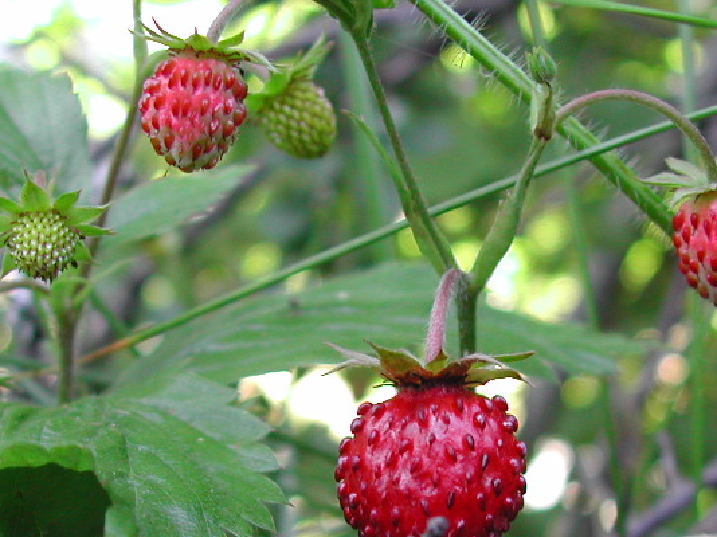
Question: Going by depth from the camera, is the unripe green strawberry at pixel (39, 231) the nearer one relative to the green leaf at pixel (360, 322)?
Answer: yep

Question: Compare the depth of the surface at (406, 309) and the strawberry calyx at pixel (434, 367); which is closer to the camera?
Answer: the strawberry calyx at pixel (434, 367)

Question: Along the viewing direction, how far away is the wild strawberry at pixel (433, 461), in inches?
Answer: 3.7 in

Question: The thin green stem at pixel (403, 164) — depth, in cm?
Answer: 9.9 cm

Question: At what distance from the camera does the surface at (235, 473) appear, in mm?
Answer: 109 mm

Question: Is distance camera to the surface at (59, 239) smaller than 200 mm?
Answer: yep

